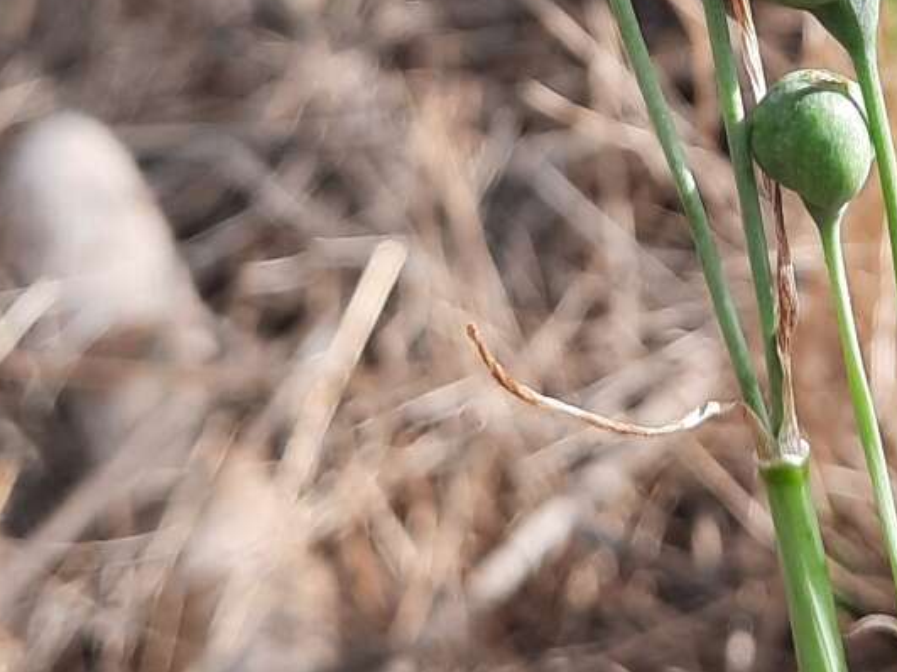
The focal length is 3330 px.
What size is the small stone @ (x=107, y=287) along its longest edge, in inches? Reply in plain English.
1.2 in, roughly.
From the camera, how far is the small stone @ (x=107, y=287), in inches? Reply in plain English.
Looks like 11.1 in.
